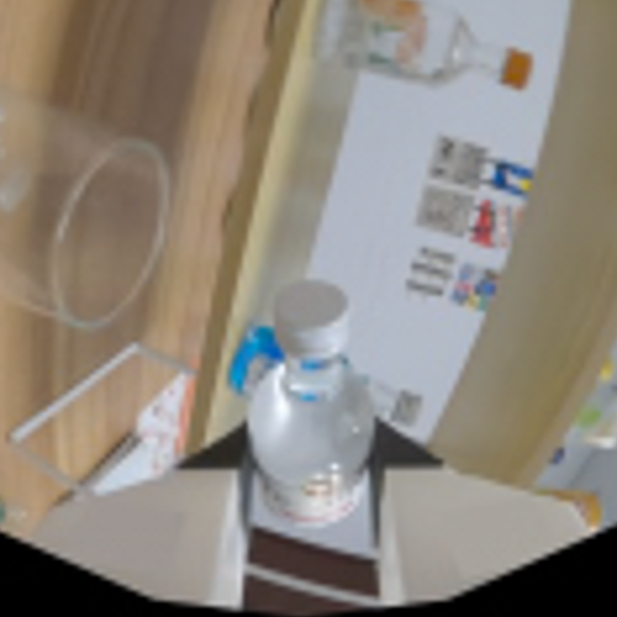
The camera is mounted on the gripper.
Q1. Depth reading at the surface at x=65, y=371 in mm?
A1. It's about 356 mm away.

Q2. Depth-wise, which is further back, the surface at x=224, y=76 or the surface at x=218, y=224?
A2. It's the surface at x=218, y=224.

Q3. What's the depth to the surface at x=450, y=355 in mm?
A3. I'd say 2177 mm.

Q4. What's the distance from my viewpoint to the surface at x=366, y=192 in mm?
A4. Depth: 1972 mm.

Q5. how far between the surface at x=450, y=355 and the surface at x=34, y=118
In mm, please.
A5. Estimated: 2226 mm.

Q6. Can you tell how far the surface at x=34, y=118 is from the camera in mm?
A6. Depth: 109 mm.

Q7. Work out how far the surface at x=366, y=192 is from the surface at x=224, y=76. In mm, please.
A7. Best guess: 1584 mm.

Q8. How far would I have to move to get from the surface at x=440, y=213 to the surface at x=65, y=371 in a straight line in mm?
A8. The distance is about 1828 mm.

